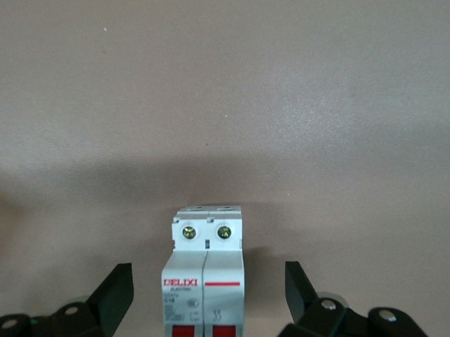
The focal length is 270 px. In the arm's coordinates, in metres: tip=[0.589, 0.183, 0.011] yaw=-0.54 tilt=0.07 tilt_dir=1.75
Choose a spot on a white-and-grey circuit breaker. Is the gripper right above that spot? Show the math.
White-and-grey circuit breaker: at (206, 274)
Going straight down, the gripper lands at: (208, 268)
Gap right in the picture: about 0.004 m
Gap up in the picture: about 0.016 m (as if seen from straight overhead; perspective puts the point's pixel below the landing spot)
Picture right, in the arm's axes = (cos(yaw), sin(yaw)) = (cos(-0.54), sin(-0.54)) = (0.858, -0.514)
Picture up, in the arm's axes = (-sin(yaw), cos(yaw)) = (0.514, 0.858)
Move = gap right * picture right + gap up * picture up = 0.004 * (0.858, -0.514) + 0.016 * (0.514, 0.858) = (0.012, 0.012) m
Goal = tip + move = (0.589, 0.183) + (0.012, 0.012) = (0.601, 0.195) m
Length of the move = sqrt(0.012^2 + 0.012^2) = 0.017 m
Lined up (within 0.02 m)? 0.017 < 0.02, so yes
